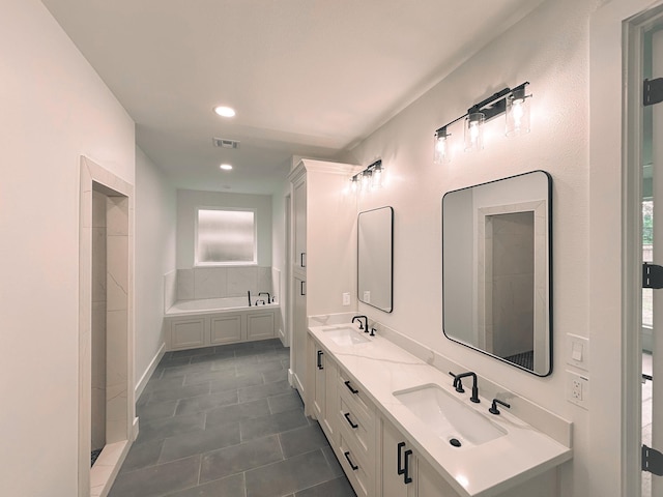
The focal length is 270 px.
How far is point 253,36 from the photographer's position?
135cm

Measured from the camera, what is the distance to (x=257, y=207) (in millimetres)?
5641

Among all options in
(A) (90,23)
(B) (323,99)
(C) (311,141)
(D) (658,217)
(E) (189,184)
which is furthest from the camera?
(E) (189,184)

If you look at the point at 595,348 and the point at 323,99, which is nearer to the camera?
the point at 595,348

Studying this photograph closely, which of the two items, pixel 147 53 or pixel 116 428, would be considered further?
pixel 116 428

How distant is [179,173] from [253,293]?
2638mm

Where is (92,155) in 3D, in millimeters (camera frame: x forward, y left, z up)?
(1616, 1421, 552)

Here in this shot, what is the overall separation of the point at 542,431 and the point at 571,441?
101 mm

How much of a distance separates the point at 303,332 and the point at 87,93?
2.43 metres

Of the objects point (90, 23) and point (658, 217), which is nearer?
point (658, 217)

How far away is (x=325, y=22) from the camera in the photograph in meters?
1.25

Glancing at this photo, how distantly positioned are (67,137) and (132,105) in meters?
0.85

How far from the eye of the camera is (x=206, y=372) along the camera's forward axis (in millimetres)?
3549

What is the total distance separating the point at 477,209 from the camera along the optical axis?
4.78ft

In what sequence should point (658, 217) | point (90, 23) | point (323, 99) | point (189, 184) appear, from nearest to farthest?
point (658, 217)
point (90, 23)
point (323, 99)
point (189, 184)

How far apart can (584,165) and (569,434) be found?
1031 millimetres

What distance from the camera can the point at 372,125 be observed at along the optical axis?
2361 millimetres

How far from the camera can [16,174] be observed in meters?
1.02

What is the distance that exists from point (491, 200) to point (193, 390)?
348 centimetres

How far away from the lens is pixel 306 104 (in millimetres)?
1992

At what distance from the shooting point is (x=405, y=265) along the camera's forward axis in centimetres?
206

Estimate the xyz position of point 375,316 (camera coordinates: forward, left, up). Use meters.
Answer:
(2.45, -0.40, -0.61)

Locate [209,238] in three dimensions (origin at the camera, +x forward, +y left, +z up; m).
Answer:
(5.46, 2.45, 0.20)
